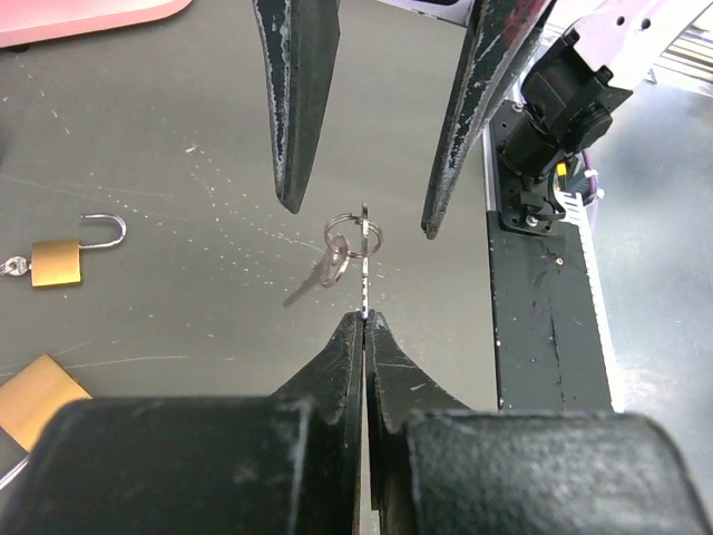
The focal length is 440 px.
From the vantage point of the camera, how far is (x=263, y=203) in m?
0.410

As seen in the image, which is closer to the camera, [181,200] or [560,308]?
[181,200]

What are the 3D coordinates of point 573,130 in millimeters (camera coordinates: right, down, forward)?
(199, -130, 408)

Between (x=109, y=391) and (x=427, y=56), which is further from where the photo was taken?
(x=427, y=56)

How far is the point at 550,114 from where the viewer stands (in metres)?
0.412

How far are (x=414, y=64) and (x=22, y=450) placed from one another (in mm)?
553

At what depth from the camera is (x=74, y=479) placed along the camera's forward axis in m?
0.031

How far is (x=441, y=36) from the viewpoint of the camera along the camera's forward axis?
0.599 m

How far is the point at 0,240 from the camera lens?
33.4 cm

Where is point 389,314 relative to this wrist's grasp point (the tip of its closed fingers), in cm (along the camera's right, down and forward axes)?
(2.3, 2.3, 24.4)

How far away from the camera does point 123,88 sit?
42.5 centimetres

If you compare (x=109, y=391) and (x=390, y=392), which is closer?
(x=390, y=392)

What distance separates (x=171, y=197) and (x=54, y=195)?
3.59 inches

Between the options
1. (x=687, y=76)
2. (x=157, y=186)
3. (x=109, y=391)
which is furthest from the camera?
(x=687, y=76)

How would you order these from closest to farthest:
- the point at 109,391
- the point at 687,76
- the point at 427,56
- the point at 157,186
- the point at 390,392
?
the point at 390,392 < the point at 109,391 < the point at 157,186 < the point at 427,56 < the point at 687,76

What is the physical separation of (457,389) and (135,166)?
1.149 feet

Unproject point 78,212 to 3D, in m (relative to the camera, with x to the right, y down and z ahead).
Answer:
(-0.237, -0.047, 0.360)

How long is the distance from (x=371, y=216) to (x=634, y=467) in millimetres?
410

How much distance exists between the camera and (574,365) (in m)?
0.414

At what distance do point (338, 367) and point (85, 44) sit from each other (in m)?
0.504

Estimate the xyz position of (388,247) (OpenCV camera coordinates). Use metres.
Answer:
(0.025, -0.020, 0.424)

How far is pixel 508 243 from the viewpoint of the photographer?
46.3 centimetres

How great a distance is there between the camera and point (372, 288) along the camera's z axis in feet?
1.313

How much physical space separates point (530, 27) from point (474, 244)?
369 millimetres

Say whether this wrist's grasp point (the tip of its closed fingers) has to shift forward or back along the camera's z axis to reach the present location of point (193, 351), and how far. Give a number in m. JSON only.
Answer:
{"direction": "forward", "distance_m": 0.187}

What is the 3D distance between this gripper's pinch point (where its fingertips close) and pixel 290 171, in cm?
5.8

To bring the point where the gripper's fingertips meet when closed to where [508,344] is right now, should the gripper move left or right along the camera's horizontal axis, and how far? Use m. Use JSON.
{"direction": "right", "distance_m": 0.137}
